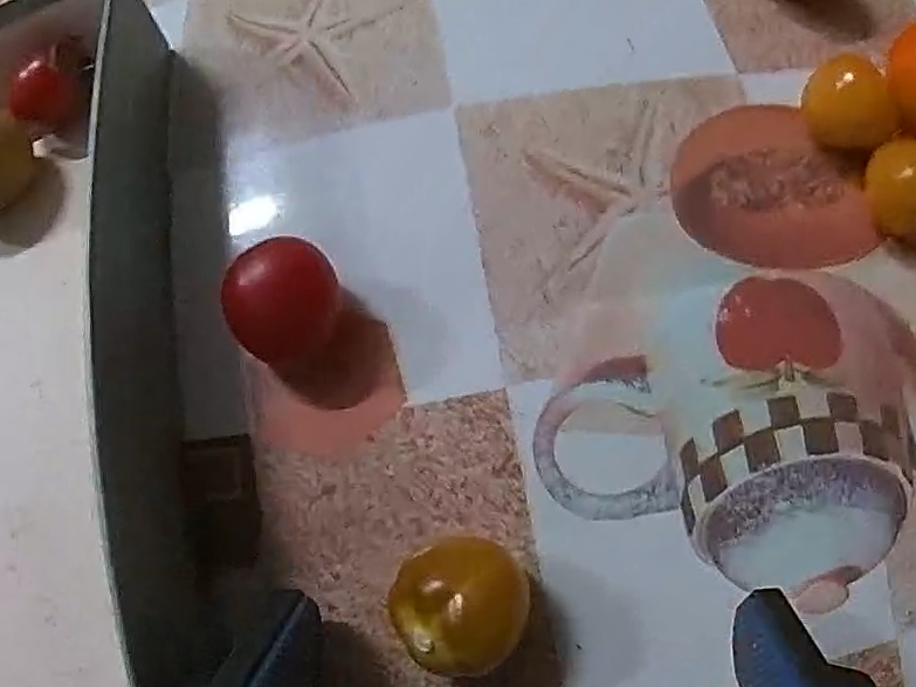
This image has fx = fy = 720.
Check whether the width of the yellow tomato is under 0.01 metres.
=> no
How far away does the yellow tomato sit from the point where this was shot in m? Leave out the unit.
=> 0.108
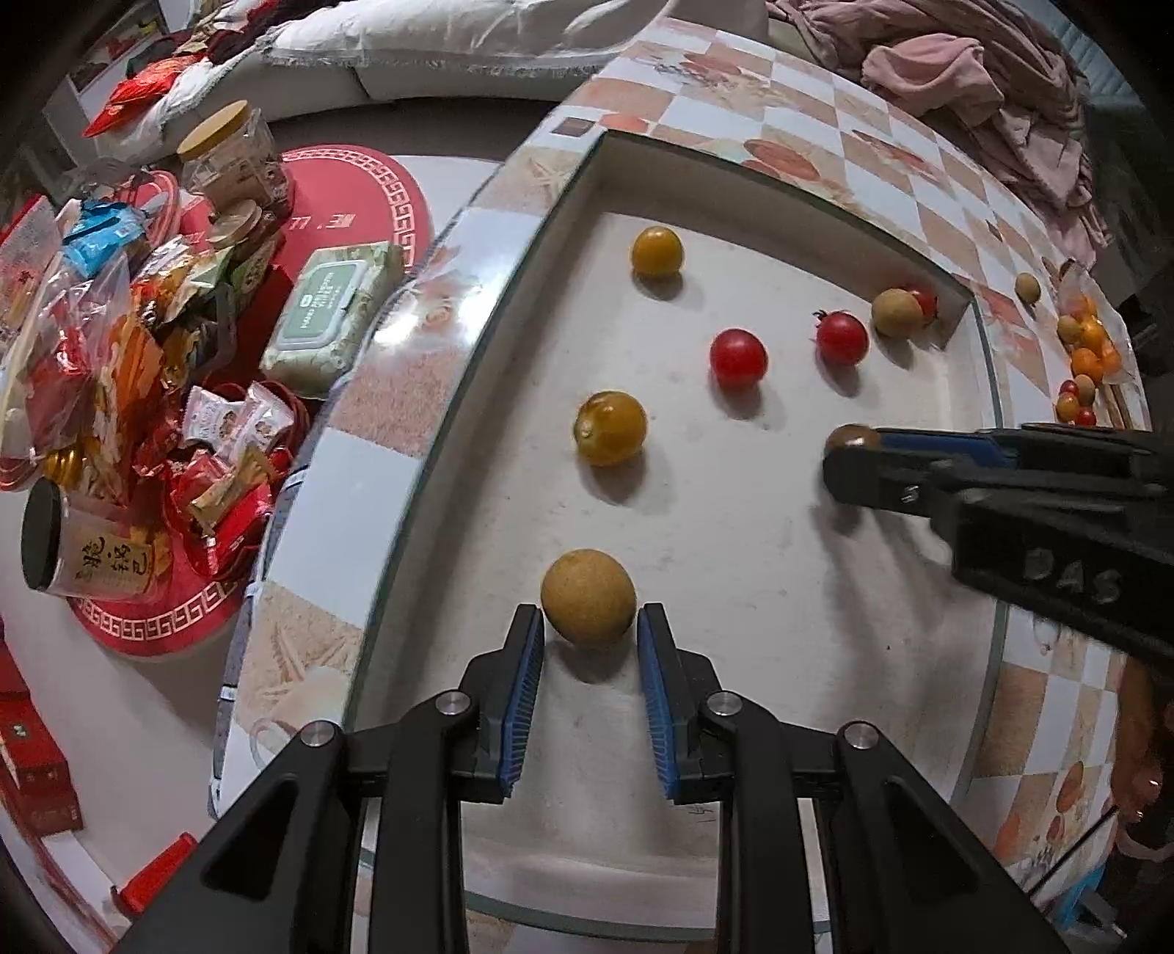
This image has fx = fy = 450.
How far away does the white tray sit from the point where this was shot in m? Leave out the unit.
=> 0.142
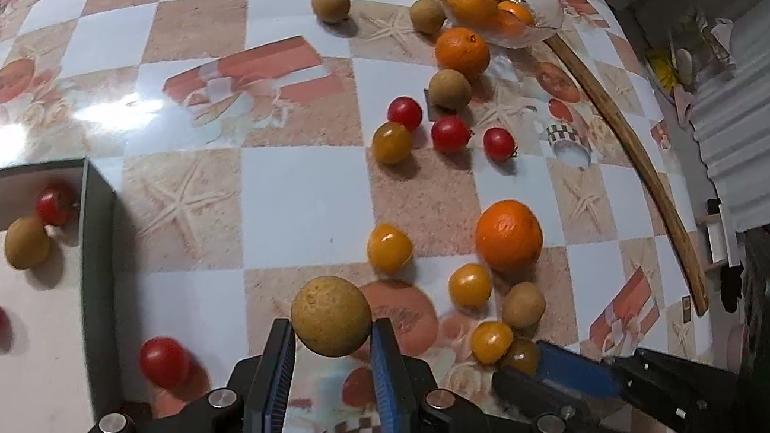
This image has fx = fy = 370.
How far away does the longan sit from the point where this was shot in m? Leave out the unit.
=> 0.108
